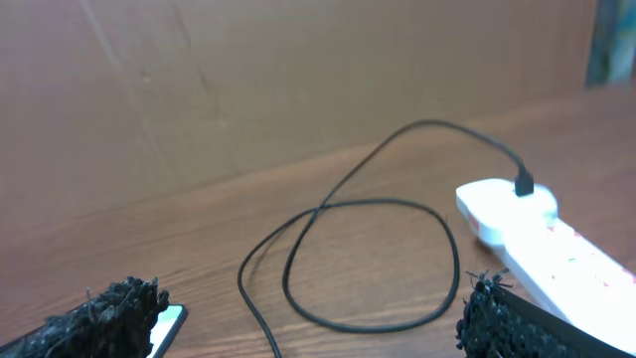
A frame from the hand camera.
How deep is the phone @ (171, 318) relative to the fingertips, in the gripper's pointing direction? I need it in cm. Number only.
17.3
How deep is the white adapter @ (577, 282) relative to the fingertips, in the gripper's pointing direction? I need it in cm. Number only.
11.4
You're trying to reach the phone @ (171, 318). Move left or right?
left
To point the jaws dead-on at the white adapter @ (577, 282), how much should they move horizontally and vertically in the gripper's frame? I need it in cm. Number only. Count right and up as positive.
(19.5, -9.9)
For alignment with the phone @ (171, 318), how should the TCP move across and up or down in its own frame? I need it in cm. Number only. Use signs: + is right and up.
(-15.3, -20.5)
